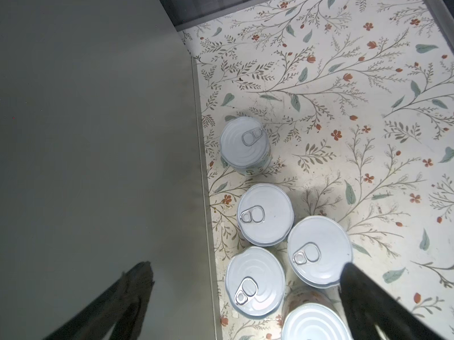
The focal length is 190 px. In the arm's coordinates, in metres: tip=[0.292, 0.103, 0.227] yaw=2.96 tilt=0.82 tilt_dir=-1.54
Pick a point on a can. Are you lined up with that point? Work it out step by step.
Can: at (245, 145)
Spot straight below the gripper: (270, 249)
Error right in the picture ≈ -0.031 m
Error up in the picture ≈ 0.132 m
Picture right, in the arm's axes = (cos(yaw), sin(yaw)) = (cos(2.96), sin(2.96)) = (-0.984, 0.181)
Picture up, in the arm's axes = (-sin(yaw), cos(yaw)) = (-0.181, -0.984)
Move = error right * picture right + error up * picture up = -0.031 * (-0.984, 0.181) + 0.132 * (-0.181, -0.984) = (0.007, -0.135) m
Goal = tip + move = (0.292, 0.103) + (0.007, -0.135) = (0.299, -0.032) m
Length of the move = sqrt(0.007^2 + (-0.135)^2) = 0.135 m
Lined up (within 0.02 m)? 0.135 >= 0.02, so no
